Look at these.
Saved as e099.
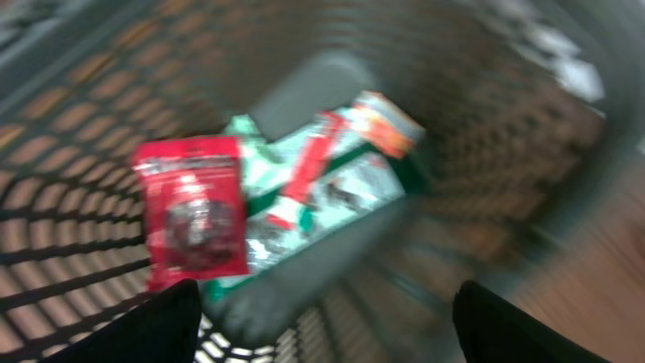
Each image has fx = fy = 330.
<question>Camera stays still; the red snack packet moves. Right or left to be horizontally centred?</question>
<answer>right</answer>
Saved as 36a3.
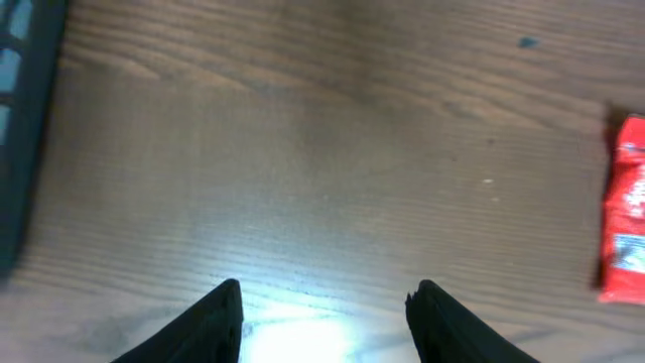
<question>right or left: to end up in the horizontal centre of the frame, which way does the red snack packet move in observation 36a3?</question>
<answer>left</answer>
